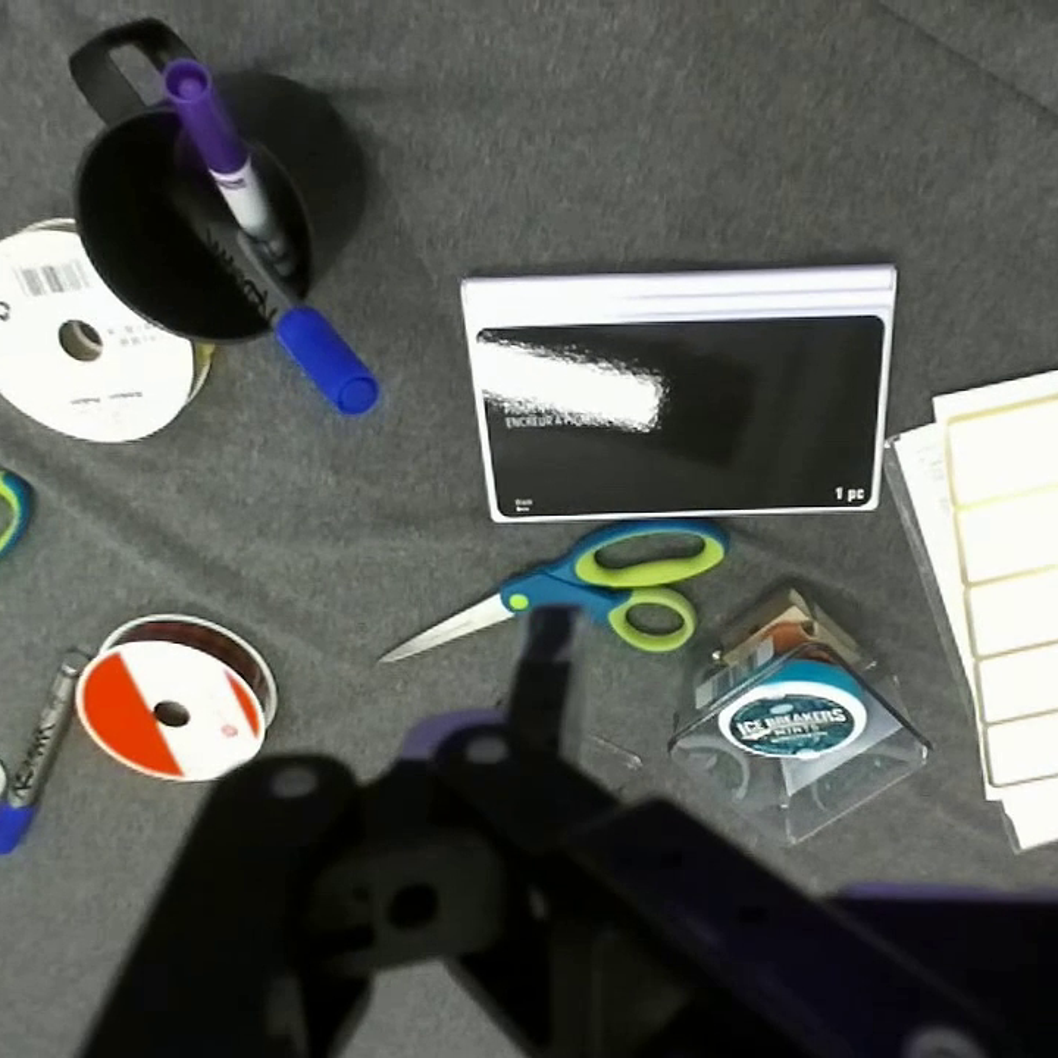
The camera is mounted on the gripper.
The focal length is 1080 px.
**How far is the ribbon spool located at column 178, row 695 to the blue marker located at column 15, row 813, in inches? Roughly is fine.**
6 in

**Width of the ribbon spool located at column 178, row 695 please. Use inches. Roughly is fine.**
4 in

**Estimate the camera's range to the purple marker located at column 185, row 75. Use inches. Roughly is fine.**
12 in

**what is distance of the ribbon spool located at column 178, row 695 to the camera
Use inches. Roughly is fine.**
24 in

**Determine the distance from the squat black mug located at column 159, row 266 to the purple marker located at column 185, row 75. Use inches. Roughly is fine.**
4 in

